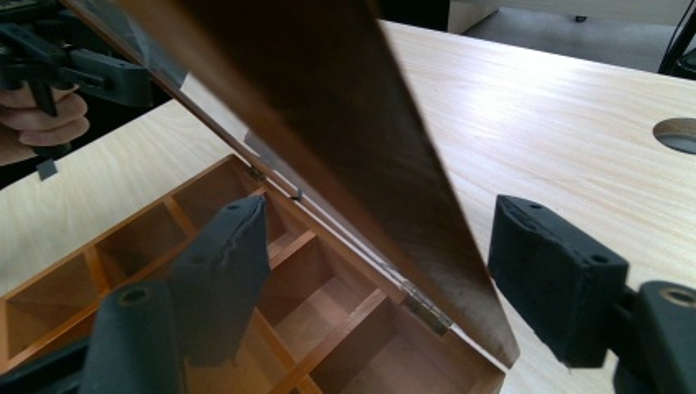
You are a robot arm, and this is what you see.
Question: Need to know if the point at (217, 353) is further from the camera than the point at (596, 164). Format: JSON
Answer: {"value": false}

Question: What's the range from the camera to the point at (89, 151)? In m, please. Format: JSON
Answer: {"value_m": 0.478}

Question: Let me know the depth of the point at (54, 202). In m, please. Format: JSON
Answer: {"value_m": 0.407}

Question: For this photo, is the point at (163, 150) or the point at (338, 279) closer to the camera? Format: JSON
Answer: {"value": "point at (338, 279)"}

